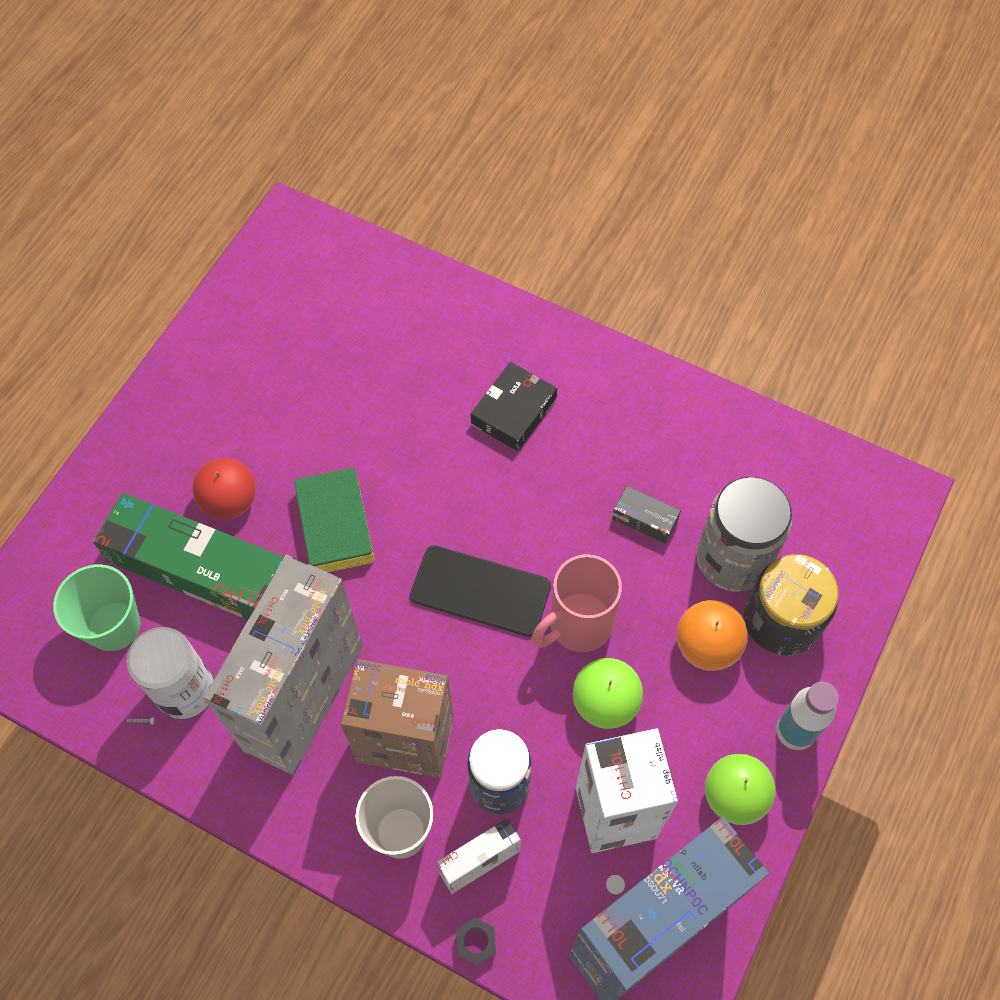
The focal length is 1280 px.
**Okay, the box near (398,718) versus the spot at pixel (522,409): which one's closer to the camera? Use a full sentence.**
Looking at the box near (398,718) and the spot at pixel (522,409), the camera sits closer to the box near (398,718).

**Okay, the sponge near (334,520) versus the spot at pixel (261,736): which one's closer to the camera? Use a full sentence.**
Looking at the sponge near (334,520) and the spot at pixel (261,736), the camera sits closer to the spot at pixel (261,736).

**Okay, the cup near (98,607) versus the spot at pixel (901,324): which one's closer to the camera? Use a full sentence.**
Looking at the cup near (98,607) and the spot at pixel (901,324), the camera sits closer to the cup near (98,607).

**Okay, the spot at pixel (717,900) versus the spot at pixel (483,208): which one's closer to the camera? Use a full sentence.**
Looking at the spot at pixel (717,900) and the spot at pixel (483,208), the camera sits closer to the spot at pixel (717,900).

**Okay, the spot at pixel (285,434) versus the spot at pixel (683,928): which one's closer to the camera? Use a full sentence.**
Looking at the spot at pixel (285,434) and the spot at pixel (683,928), the camera sits closer to the spot at pixel (683,928).

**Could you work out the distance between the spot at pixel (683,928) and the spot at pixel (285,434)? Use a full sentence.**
The real-world distance between the spot at pixel (683,928) and the spot at pixel (285,434) is approximately 0.76 m.

